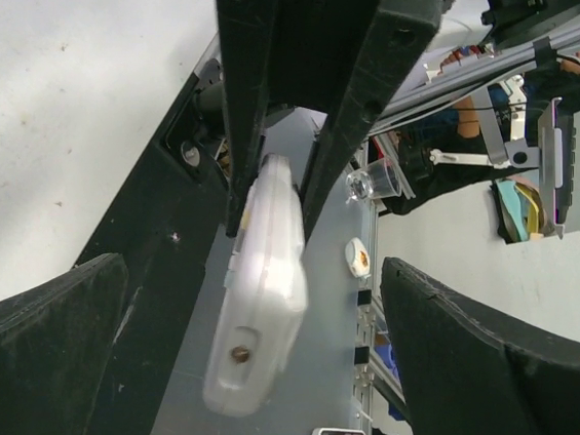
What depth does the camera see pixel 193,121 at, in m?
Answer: ~0.525m
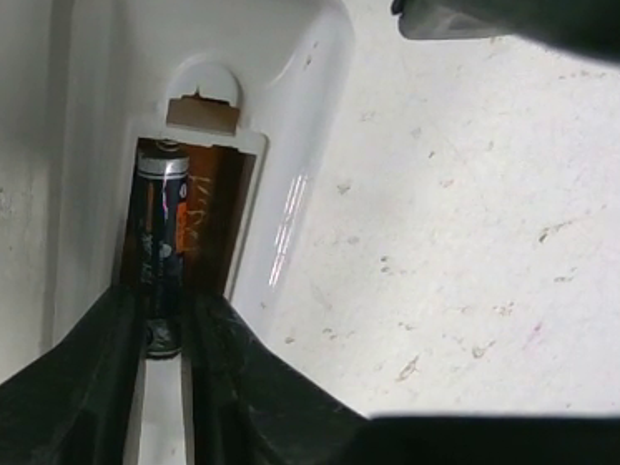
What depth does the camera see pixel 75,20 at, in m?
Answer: ~0.126m
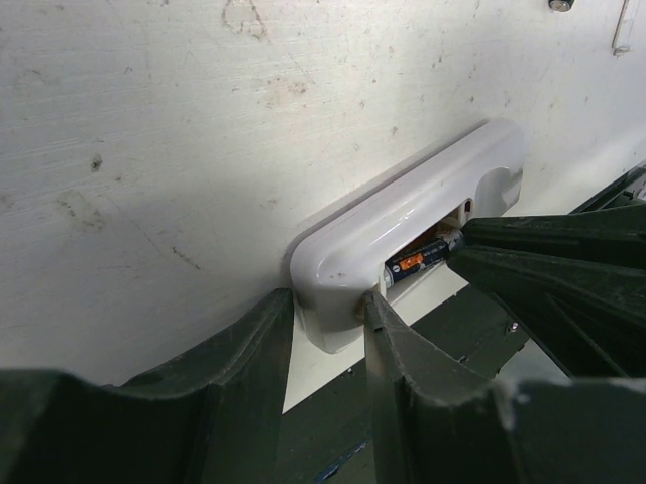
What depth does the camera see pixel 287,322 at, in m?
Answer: ~0.135m
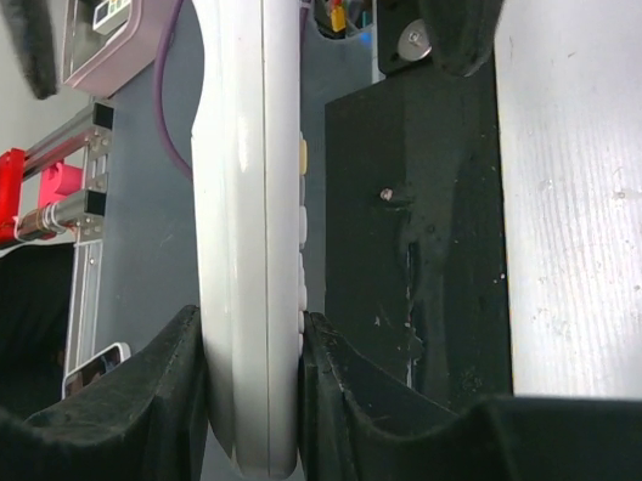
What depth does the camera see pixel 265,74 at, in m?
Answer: ~0.093m
